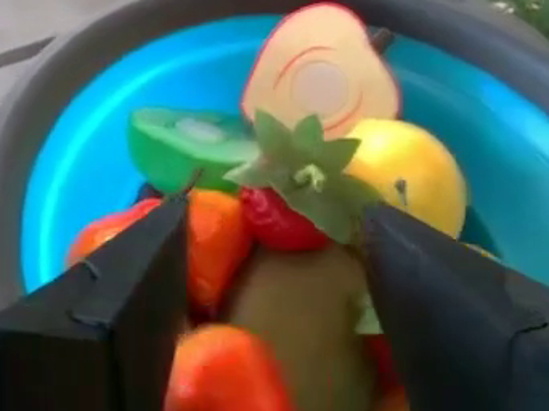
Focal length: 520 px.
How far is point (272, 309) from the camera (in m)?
0.139
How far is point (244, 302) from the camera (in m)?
0.143
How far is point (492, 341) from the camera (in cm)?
6.3
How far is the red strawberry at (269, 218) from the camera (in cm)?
14.9
